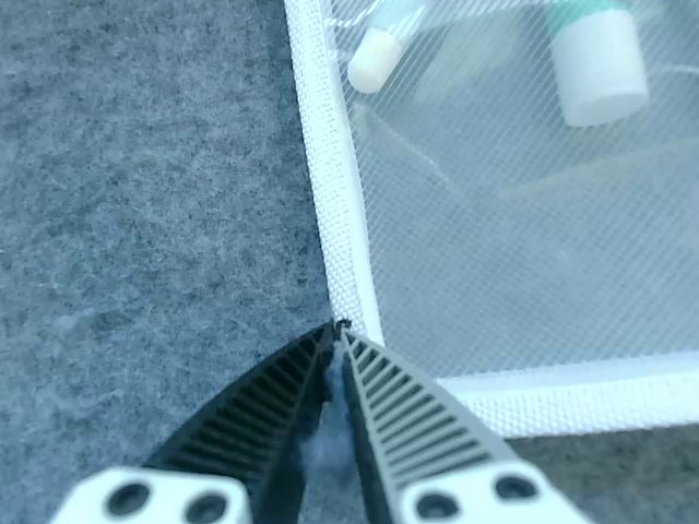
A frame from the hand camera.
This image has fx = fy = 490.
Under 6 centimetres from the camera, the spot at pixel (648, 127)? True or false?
false
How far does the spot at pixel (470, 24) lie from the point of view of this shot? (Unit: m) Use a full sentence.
From where the picture was taken, the spot at pixel (470, 24) is about 0.159 metres away.
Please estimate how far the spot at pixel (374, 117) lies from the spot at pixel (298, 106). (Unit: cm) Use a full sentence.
The 3D distance between the spot at pixel (374, 117) and the spot at pixel (298, 106) comes to 2.5 centimetres.
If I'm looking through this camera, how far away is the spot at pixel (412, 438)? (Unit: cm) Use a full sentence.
In camera coordinates, the spot at pixel (412, 438) has a depth of 9.1 centimetres.
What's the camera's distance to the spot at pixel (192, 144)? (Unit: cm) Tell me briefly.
The spot at pixel (192, 144) sits 16.3 centimetres from the camera.
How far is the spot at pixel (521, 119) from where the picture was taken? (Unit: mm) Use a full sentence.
The camera is separated from the spot at pixel (521, 119) by 152 millimetres.
